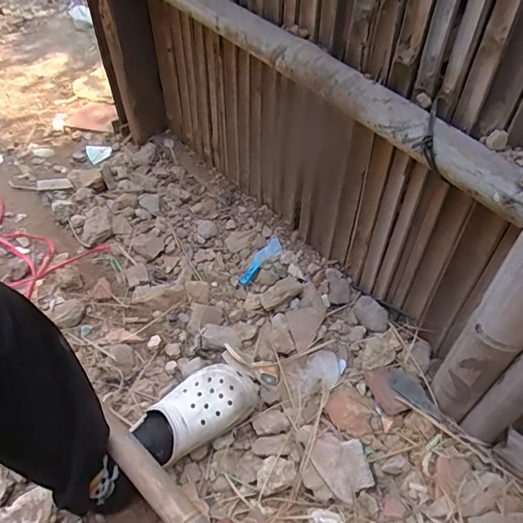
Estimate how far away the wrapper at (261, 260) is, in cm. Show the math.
Edges: (238, 282), (280, 242)
True span ~ 11.9 cm
Apparent span = sqrt((280 - 238)**2 + (282 - 242)**2) = 58 px
Focal length ~ 460 px
Distance = focal length * true span / apparent span = 460 * 11.9 / 58 = 94.4 cm
